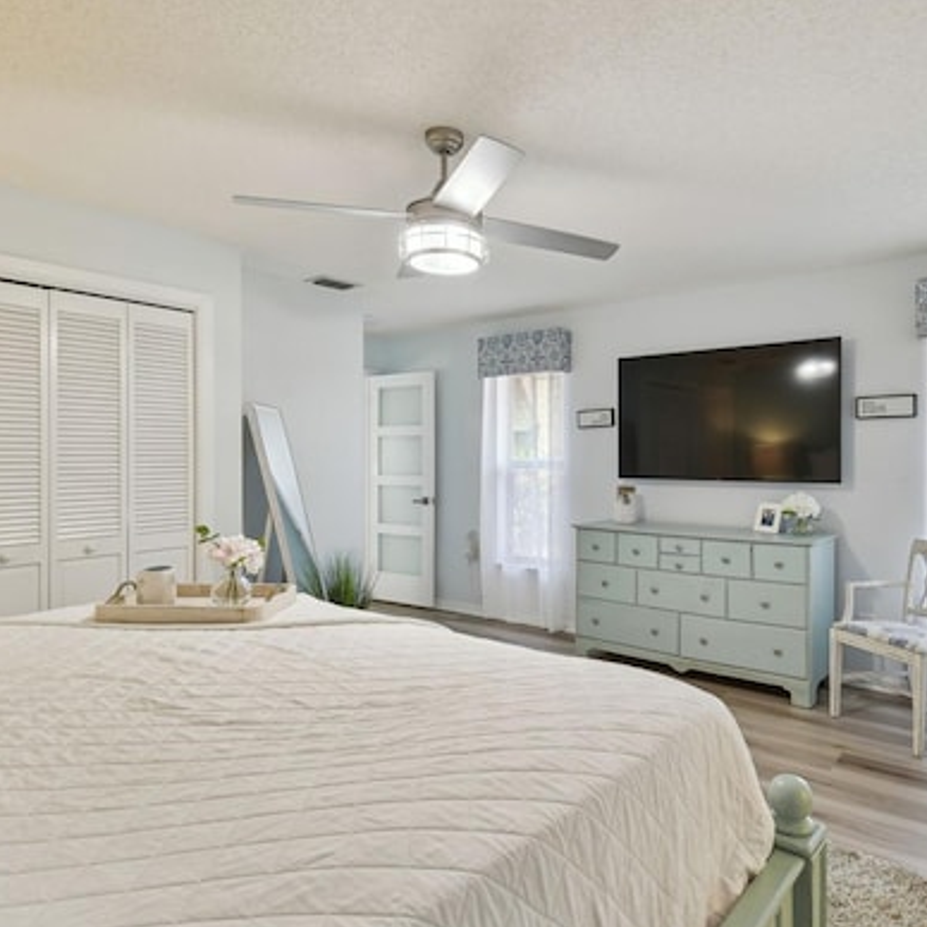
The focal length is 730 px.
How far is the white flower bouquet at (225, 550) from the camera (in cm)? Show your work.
Edge pixels: (194, 538), (264, 558)
Physical size ≈ 24.1 cm
Size in the image = √((264 − 194)² + (558 − 538)²) = 73 px
Depth = focal length × physical size / size in the image = 730 × 24.1 / 73 = 241.0 cm
